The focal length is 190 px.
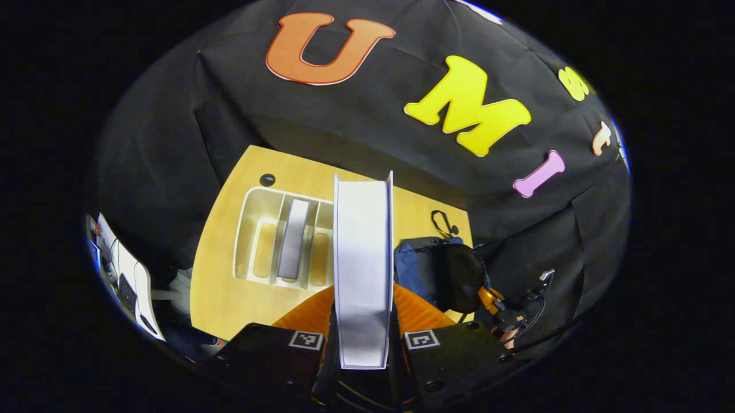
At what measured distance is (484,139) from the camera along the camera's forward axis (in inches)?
17.07

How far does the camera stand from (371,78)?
1.057 feet

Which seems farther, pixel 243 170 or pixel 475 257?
pixel 243 170

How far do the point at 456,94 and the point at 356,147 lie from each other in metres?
0.362

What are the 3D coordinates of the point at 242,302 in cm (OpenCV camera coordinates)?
(-33.2, 28.6, 34.0)

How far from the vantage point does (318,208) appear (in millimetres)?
410

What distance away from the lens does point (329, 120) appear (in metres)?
0.460

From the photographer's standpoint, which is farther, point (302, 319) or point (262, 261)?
point (262, 261)

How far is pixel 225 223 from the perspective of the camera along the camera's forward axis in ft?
1.368

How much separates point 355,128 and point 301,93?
199mm

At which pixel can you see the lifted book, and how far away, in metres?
(363, 264), 0.114 metres

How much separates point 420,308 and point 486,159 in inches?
24.52

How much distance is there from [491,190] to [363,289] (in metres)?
0.759

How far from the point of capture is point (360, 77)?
12.55 inches

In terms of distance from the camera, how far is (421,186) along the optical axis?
73.7 centimetres

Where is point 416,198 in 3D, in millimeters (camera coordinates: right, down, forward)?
(224, -53, 793)

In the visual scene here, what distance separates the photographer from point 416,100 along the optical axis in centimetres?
36.4

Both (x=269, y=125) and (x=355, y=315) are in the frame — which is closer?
(x=355, y=315)
